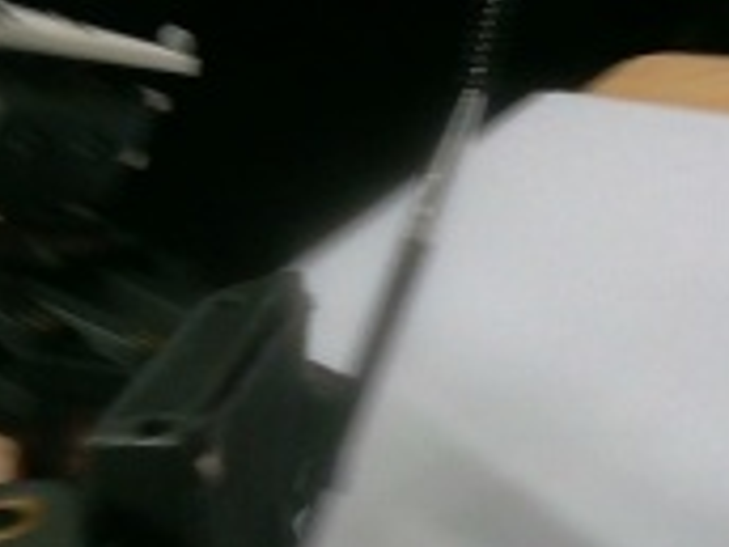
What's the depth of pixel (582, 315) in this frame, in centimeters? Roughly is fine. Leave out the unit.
44
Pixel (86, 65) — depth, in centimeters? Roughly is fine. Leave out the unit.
25
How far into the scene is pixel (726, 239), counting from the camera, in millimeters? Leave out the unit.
439
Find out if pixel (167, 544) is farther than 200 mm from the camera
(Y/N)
N
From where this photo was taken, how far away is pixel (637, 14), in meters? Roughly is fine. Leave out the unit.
1.51
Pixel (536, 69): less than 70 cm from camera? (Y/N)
N
